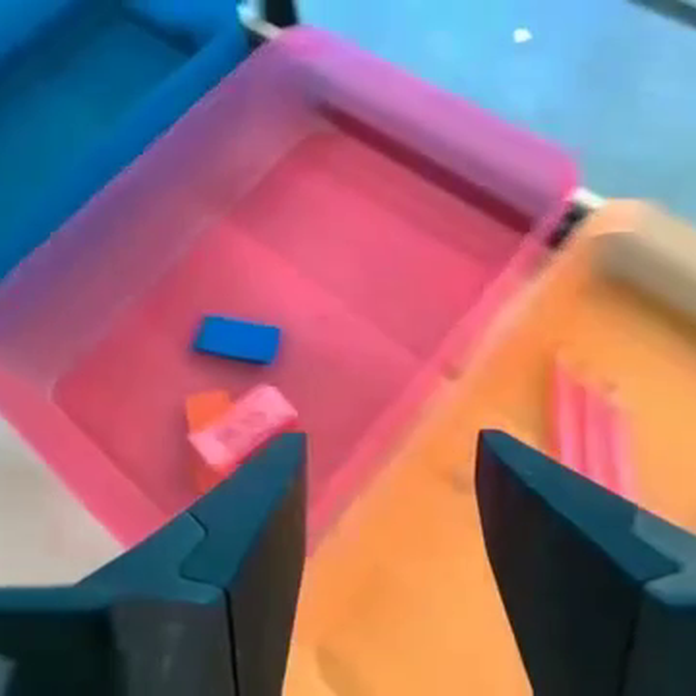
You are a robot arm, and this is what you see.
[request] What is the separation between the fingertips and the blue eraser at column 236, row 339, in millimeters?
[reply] Approximately 238 millimeters
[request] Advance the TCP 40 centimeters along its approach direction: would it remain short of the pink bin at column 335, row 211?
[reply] No
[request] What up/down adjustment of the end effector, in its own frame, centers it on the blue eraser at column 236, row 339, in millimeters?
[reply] Down 57 millimeters
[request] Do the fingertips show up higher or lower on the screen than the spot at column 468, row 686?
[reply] Higher
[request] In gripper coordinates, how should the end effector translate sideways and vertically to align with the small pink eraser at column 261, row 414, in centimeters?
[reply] Left 5.0 centimeters, down 8.5 centimeters
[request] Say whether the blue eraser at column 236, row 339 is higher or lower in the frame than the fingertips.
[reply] Higher
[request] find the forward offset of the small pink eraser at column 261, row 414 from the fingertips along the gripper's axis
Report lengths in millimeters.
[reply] Approximately 187 millimeters
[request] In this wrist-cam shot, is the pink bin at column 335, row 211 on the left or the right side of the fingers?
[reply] Left
